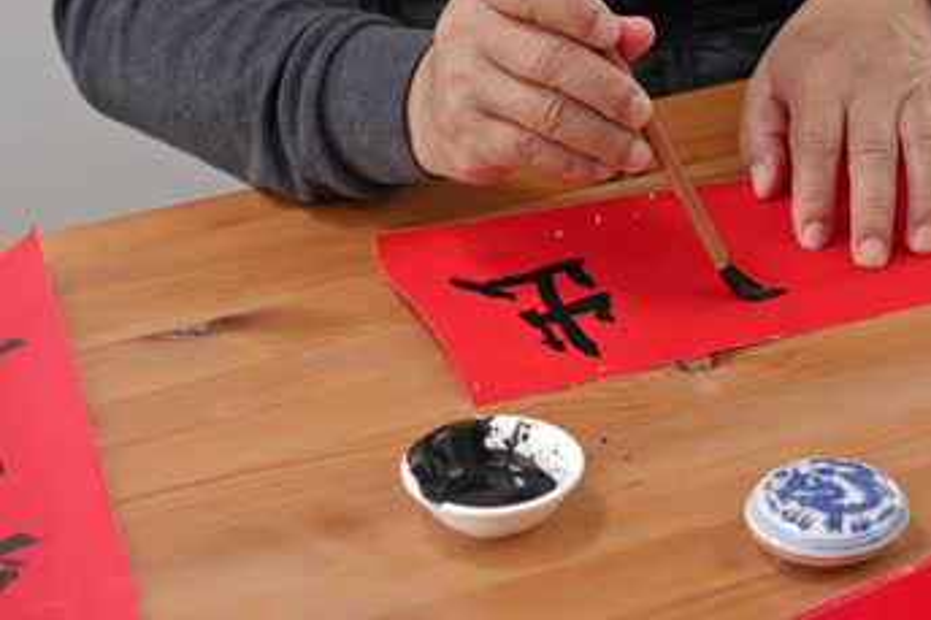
In this image, is the red paper sheet at (x=686, y=293) over 1.1 metres away from the camera?
Answer:
Yes.
Say which is more distant from the camera: the brush held in hand at (x=650, y=131) or the blue and white porcelain jar. Reply in plain English.
Answer:
Of the brush held in hand at (x=650, y=131) and the blue and white porcelain jar, the one farther from the camera is the brush held in hand.
Judging from the image, how far is the blue and white porcelain jar at (x=826, y=513) from the red paper sheet at (x=686, y=293)? Reply in plain English.
Answer:
The distance separating the blue and white porcelain jar at (x=826, y=513) and the red paper sheet at (x=686, y=293) is roughly 0.25 metres.
Find the depth of the white ceramic dish. Reply in plain English.
Answer:
Seen from the camera, the white ceramic dish lies at a depth of 1.49 metres.
